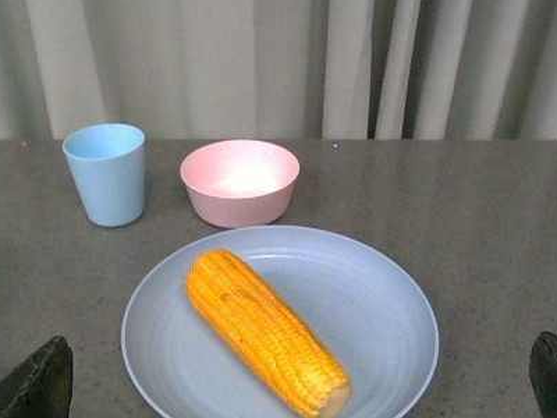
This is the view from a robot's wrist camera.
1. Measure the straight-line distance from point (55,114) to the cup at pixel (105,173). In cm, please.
roughly 25 centimeters
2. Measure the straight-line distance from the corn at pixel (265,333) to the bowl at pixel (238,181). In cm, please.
roughly 26 centimeters
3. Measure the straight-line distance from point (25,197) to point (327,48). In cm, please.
roughly 38 centimeters
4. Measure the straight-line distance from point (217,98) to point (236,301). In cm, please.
roughly 37 centimeters
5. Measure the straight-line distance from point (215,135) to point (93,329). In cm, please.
roughly 36 centimeters
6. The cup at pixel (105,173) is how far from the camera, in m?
The camera is 0.50 meters from the cup at pixel (105,173).
